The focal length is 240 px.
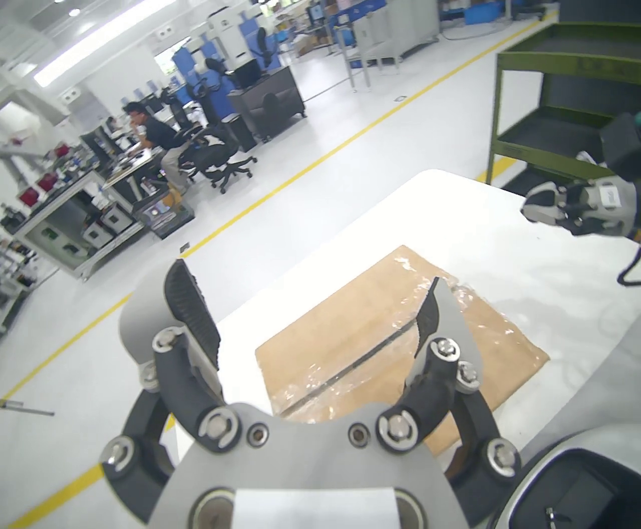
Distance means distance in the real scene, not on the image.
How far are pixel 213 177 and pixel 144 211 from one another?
860 millimetres

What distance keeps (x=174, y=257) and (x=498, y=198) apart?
2.57m

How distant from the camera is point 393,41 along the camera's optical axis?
122.65 inches

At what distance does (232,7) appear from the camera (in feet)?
9.24

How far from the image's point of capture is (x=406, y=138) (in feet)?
7.03

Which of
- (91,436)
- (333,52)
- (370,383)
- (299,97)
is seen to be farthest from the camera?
(333,52)

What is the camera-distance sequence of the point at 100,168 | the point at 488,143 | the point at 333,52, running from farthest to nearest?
the point at 333,52
the point at 100,168
the point at 488,143

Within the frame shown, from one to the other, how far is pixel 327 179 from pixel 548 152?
1.62 m

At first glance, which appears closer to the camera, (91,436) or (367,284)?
(367,284)

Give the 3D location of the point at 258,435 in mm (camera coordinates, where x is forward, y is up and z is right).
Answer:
(60, -43, -14)

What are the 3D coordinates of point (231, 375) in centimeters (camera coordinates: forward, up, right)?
(57.2, -26.3, -19.4)

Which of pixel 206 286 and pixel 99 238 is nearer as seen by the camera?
pixel 206 286

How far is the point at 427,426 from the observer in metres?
0.06

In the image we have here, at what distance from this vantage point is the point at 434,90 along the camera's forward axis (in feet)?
8.41

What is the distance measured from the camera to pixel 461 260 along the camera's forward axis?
526 mm

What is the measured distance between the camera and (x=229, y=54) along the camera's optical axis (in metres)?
3.04

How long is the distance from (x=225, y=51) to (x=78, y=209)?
278.2cm

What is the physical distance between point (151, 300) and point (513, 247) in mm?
643

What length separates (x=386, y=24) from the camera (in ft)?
10.02

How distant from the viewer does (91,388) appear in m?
1.64

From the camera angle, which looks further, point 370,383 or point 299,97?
point 299,97

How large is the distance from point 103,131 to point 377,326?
3.66m

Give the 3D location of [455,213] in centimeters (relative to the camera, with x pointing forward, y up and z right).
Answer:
(60.8, 13.7, 37.3)
